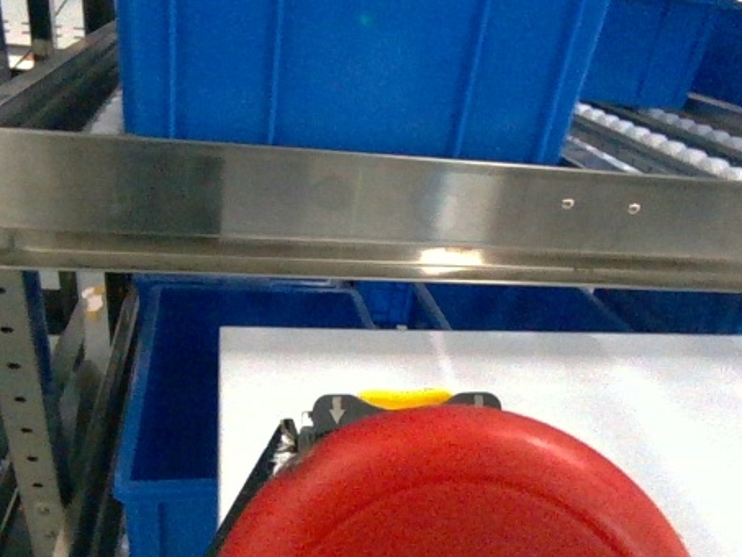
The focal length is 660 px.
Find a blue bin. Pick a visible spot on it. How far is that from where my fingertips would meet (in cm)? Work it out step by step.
Where the fingertips would meet: at (397, 443), depth ≈ 10.0 cm
Blue bin: at (297, 23), depth ≈ 41.8 cm
Forward = object depth - fingertip depth = 41.8 - 10.0 = 31.8 cm
Right of the fingertips ≈ -3.6 cm
Down from the fingertips ≈ -19.4 cm
Distance = sqrt(forward^2 + right^2 + down^2) = sqrt(31.8^2 + (-3.6)^2 + (-19.4)^2) = 37.4 cm
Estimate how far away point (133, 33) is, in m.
0.409
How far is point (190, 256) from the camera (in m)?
0.467
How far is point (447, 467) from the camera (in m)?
0.079
